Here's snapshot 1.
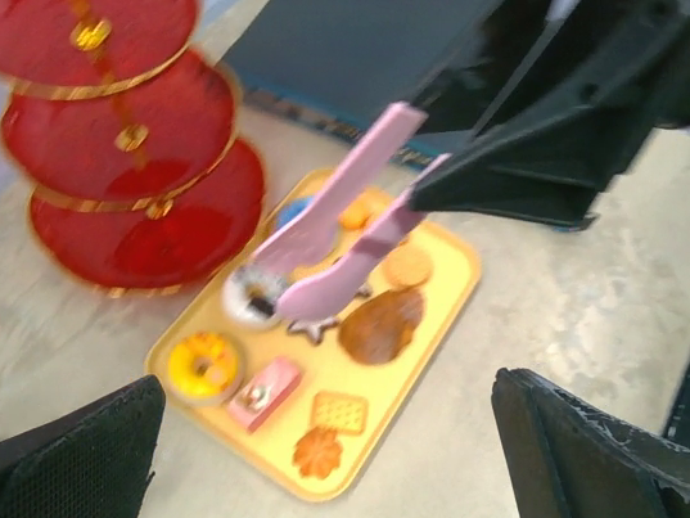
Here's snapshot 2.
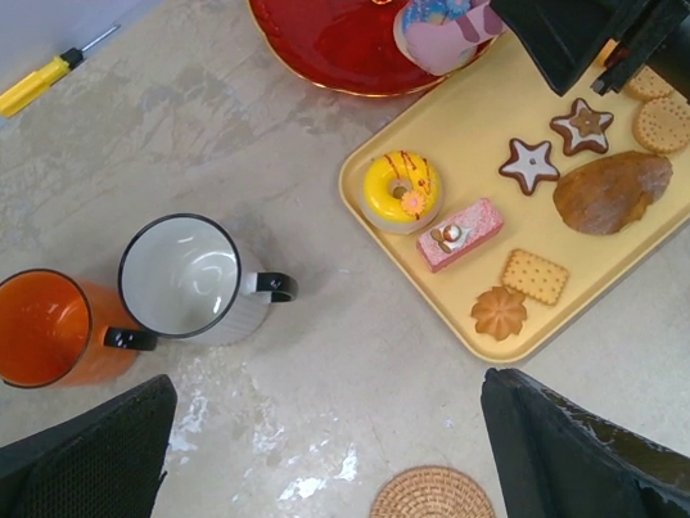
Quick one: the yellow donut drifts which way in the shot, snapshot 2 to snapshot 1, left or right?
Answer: left
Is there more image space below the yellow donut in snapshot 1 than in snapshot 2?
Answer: no
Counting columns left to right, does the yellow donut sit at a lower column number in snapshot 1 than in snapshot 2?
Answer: yes
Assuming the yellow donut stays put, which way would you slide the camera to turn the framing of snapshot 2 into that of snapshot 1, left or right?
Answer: right
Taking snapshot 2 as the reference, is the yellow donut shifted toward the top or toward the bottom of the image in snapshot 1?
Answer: toward the bottom
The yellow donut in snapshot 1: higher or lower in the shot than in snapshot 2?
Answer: lower
